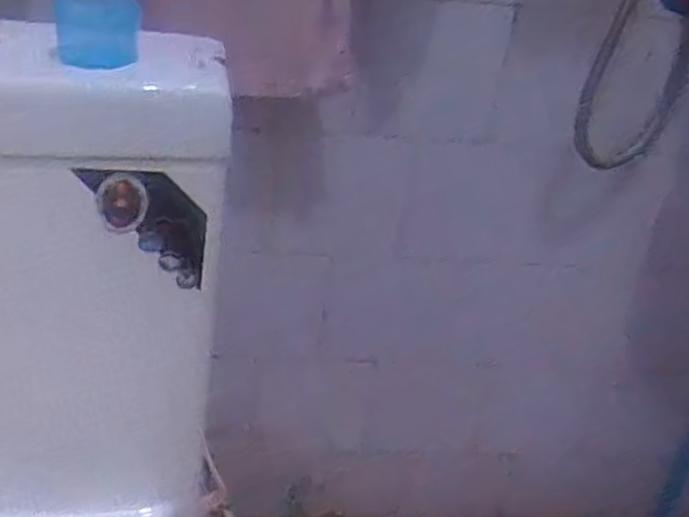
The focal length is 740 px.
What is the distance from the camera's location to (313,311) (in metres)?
0.917

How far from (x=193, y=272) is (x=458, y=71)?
406 mm

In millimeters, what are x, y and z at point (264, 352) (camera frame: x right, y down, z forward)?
(-104, 119, 958)

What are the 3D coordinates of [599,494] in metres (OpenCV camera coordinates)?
(0.358, 0.330, 1.121)

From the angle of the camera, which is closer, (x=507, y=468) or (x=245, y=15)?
(x=245, y=15)

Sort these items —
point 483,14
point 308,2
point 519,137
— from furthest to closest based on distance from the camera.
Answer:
point 519,137
point 483,14
point 308,2

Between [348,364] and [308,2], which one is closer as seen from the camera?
[308,2]

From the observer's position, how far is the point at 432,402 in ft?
3.430

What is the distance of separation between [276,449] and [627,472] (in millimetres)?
495

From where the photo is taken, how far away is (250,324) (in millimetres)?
922

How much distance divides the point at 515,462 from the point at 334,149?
56.7 cm

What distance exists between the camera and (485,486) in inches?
43.70

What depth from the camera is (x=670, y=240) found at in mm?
917

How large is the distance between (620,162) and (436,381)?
38.5cm

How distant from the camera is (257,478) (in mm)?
1038

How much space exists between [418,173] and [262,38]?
26.7cm

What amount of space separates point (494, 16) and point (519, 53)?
0.161 feet

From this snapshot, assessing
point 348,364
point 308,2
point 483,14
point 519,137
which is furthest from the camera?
point 348,364

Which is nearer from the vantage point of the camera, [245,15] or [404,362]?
[245,15]

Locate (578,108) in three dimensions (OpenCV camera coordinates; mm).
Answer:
(237, -153, 756)

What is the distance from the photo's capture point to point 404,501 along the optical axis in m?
1.101

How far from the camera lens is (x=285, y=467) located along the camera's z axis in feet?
3.458

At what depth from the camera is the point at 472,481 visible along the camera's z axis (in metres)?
1.105
